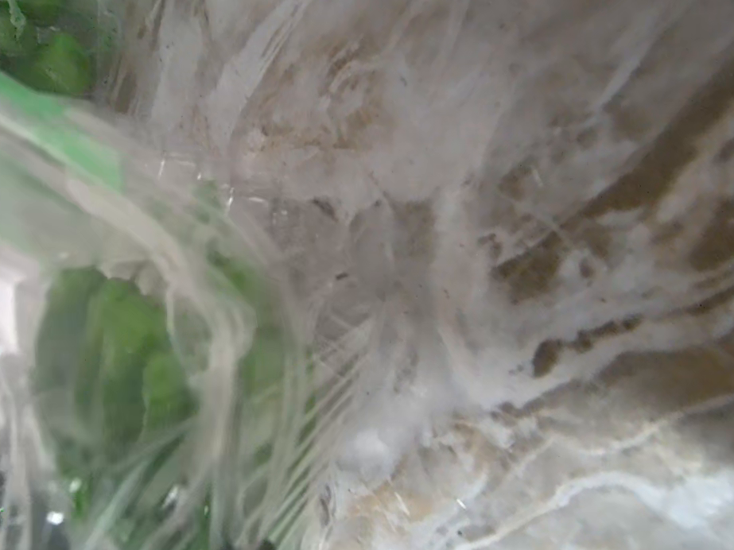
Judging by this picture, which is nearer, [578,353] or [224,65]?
[578,353]

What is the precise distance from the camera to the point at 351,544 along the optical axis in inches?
7.07

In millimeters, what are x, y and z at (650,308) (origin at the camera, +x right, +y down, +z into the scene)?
(53, 6, 121)

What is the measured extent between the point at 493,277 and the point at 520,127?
32 millimetres

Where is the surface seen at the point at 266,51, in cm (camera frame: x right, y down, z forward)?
(-3.1, -6.3, 15.7)

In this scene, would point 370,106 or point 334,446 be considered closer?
point 370,106

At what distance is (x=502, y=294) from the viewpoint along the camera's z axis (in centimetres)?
13.5

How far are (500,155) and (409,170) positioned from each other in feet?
0.073

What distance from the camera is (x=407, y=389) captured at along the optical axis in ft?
0.508

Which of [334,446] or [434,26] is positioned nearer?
[434,26]

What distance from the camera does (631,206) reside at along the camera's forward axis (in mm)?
118

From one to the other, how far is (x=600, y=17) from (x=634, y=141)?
0.075ft

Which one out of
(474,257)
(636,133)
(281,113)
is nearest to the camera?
(636,133)

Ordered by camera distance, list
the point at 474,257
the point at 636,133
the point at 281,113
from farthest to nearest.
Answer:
1. the point at 281,113
2. the point at 474,257
3. the point at 636,133

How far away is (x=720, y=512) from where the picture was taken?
12.2 centimetres

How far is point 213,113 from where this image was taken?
174mm

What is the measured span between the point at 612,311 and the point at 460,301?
0.032 m

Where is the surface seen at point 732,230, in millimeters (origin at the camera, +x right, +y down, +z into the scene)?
(62, -7, 112)

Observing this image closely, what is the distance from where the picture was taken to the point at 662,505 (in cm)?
12.7

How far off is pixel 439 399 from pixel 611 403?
0.039 metres

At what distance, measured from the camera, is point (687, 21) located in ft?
0.354

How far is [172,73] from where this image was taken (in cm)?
18.1

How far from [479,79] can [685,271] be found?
5.3cm
